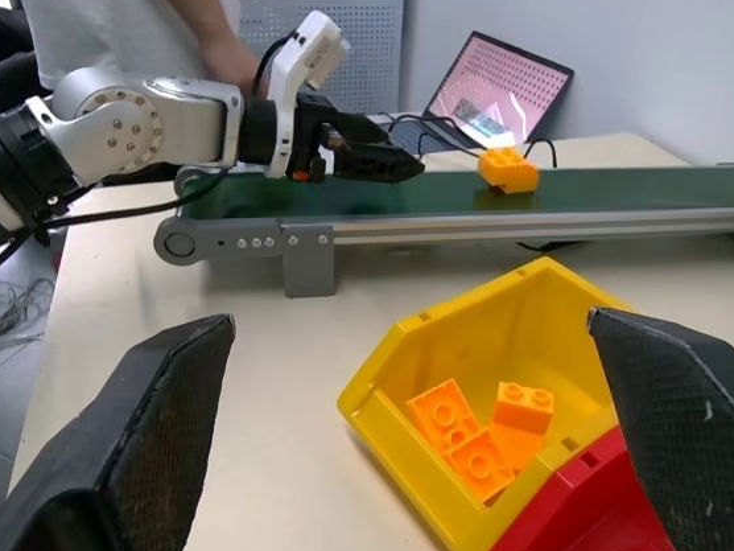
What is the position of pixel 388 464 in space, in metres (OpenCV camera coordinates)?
(0.011, 0.100, 0.274)

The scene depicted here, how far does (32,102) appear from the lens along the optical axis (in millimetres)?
319

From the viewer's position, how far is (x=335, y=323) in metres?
0.41

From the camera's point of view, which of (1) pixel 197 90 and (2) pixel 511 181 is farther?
(2) pixel 511 181

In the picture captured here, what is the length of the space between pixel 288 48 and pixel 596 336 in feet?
1.06

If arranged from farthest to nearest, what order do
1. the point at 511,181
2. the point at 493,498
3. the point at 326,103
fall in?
the point at 511,181
the point at 326,103
the point at 493,498

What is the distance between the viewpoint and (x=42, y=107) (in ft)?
1.04

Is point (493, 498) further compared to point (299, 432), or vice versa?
point (299, 432)

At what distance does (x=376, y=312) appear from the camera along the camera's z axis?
1.396 feet

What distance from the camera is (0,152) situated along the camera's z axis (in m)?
0.30

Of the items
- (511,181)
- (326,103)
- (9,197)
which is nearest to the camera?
(9,197)

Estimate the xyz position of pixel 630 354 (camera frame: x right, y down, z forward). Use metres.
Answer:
(0.045, 0.014, 0.089)

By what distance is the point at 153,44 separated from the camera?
2.554ft

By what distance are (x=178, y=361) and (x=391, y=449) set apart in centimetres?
22.1

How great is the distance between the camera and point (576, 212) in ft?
1.47

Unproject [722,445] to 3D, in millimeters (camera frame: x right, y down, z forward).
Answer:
(46, 22, 67)

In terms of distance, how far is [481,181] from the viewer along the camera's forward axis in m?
0.49

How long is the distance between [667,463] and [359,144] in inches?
13.64

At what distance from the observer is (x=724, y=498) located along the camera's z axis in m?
0.07

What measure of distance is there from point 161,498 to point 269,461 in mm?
255

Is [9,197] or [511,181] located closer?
[9,197]

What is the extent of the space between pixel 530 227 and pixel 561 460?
258mm

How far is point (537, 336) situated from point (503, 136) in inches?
32.49
